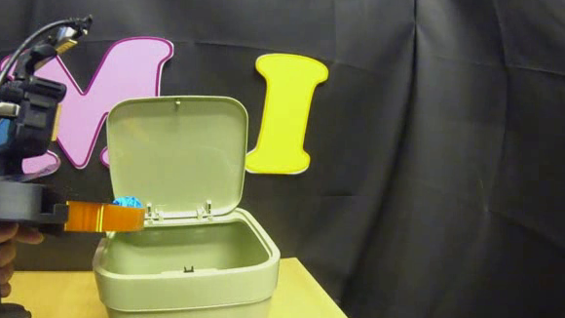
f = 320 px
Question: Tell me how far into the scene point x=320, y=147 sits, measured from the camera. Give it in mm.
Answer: 726 mm.

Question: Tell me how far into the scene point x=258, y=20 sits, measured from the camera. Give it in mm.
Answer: 587 mm.

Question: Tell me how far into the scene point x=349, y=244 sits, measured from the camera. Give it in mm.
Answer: 857 mm.

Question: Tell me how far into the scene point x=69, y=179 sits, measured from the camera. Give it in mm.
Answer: 527 mm.

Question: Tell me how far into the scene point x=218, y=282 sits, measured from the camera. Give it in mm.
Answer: 261 mm.

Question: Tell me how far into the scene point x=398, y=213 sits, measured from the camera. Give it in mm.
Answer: 775 mm.

